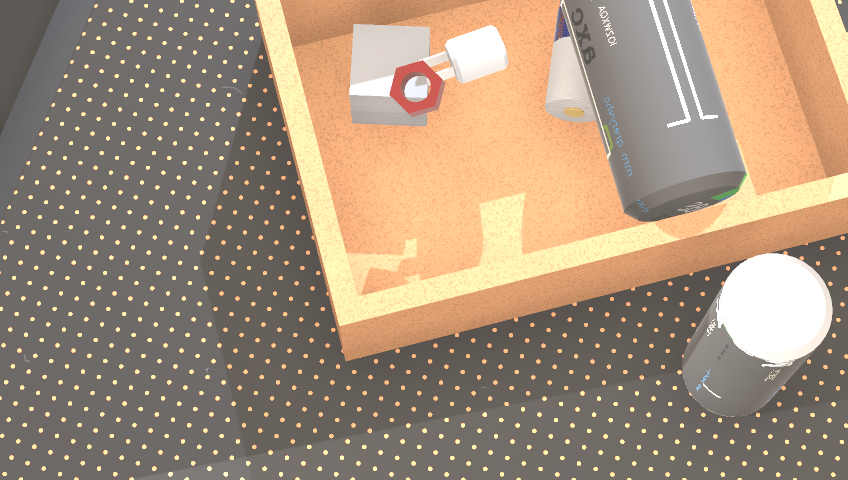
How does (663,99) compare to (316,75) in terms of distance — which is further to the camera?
(316,75)

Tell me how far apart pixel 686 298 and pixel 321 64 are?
24.6 centimetres

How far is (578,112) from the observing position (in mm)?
963

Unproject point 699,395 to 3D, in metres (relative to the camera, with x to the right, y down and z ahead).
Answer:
(0.147, 0.083, 0.919)

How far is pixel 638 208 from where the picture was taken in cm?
90.0

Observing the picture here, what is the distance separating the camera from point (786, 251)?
961 mm

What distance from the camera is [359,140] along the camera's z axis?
0.978 metres

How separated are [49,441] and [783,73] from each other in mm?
460

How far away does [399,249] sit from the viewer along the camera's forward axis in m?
0.958

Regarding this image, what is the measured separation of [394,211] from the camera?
965 mm

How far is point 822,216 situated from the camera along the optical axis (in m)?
0.916

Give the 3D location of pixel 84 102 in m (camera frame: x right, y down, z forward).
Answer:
(-0.194, -0.079, 0.988)

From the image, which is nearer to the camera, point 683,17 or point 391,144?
point 683,17

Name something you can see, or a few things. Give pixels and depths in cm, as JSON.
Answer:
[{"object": "nut", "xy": [405, 77], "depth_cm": 92.2}, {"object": "plug", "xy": [471, 55], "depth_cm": 92.8}]

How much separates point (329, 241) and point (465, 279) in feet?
0.237

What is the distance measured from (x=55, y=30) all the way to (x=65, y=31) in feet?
0.034

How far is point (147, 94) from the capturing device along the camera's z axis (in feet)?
3.246
